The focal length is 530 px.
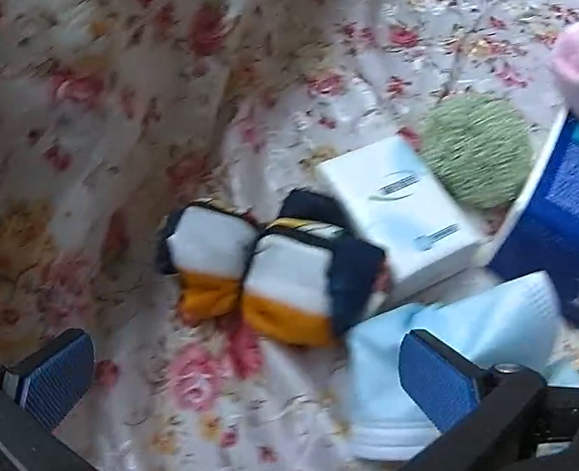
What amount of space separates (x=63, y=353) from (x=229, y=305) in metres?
0.104

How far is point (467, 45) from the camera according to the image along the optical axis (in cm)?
33.9

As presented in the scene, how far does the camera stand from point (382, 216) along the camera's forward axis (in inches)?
9.08

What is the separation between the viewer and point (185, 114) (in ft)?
0.805

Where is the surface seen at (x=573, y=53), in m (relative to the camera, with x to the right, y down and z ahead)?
(0.121, -0.074, 0.192)

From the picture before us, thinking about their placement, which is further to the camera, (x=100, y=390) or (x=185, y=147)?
(x=185, y=147)

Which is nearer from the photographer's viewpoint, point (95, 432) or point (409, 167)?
point (95, 432)

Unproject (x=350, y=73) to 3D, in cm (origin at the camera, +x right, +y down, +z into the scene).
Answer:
(3.7, -9.6, 30.8)

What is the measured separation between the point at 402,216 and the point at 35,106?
0.515 feet

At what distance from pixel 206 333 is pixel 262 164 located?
9.5cm

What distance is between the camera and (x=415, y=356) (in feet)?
0.421

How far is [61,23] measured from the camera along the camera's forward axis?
0.570 feet

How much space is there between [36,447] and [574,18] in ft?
1.516

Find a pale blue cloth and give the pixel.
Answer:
[451, 326]

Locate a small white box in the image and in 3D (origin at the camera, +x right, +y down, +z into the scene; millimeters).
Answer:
(401,212), at (49, -10, 232)

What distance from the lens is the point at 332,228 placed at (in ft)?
0.688

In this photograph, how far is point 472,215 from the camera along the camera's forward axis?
25.9 cm

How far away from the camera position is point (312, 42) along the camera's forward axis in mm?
325

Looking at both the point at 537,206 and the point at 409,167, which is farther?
the point at 409,167
